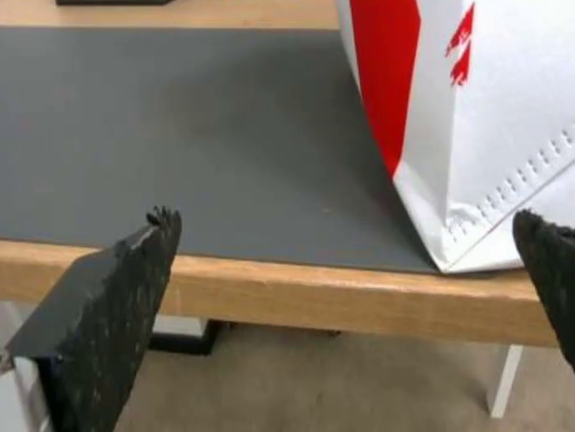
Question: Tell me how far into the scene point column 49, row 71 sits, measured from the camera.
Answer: About 0.491 m.

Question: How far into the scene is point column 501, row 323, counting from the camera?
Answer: About 0.210 m.

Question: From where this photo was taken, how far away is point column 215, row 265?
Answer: About 0.239 m.

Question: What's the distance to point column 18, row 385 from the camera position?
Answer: About 0.076 m.

